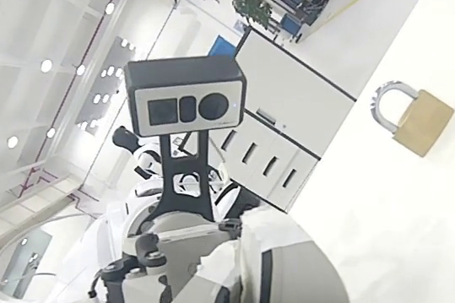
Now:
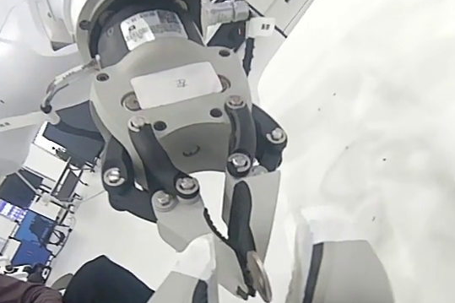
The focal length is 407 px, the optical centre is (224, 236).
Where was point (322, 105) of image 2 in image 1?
hidden
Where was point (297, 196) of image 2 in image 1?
out of view
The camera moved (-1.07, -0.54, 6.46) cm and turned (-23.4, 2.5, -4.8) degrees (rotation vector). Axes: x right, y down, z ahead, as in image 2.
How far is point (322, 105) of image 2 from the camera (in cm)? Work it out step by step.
In image 1: hidden, so can't triangulate
Estimated depth ≈ 34.2 cm
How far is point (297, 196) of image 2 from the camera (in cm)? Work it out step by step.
In image 1: out of view, so can't triangulate
Estimated depth ≈ 31.6 cm
